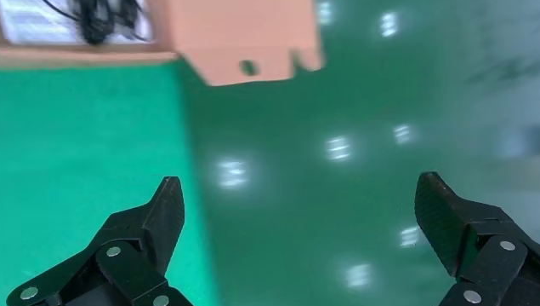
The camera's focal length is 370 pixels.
How far apart are the surface at (21, 72) and the surface at (179, 284) in real space, point to point, in inches?
=> 10.8 inches.
Checking: how far is the surface at (162, 89) from my camera right now, in inches?
=> 17.2 inches.
How far is the surface at (236, 167) from where the picture was taken, in inches?
=> 19.8 inches.
please estimate depth for the surface at (21, 72)
Measure in inches.
=> 13.5 inches.
